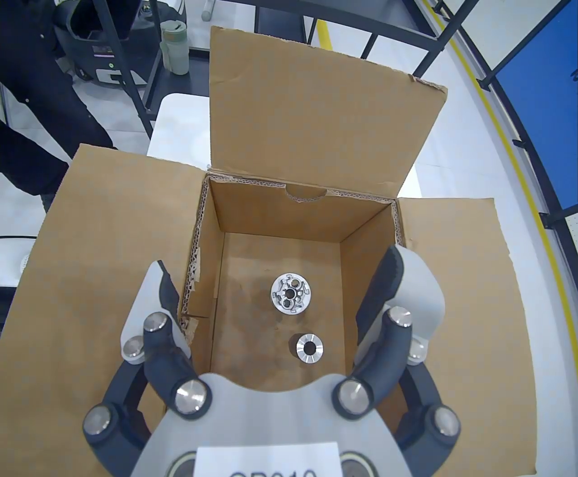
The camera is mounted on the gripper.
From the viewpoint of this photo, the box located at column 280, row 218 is 32.3 centimetres away.
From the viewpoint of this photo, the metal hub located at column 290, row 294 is 30.9 centimetres away.
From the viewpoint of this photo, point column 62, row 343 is 15.1 centimetres away.
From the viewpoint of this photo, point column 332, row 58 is 17.4 centimetres away.
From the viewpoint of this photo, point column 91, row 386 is 15.0 centimetres away.
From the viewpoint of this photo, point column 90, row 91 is 103.3 centimetres away.
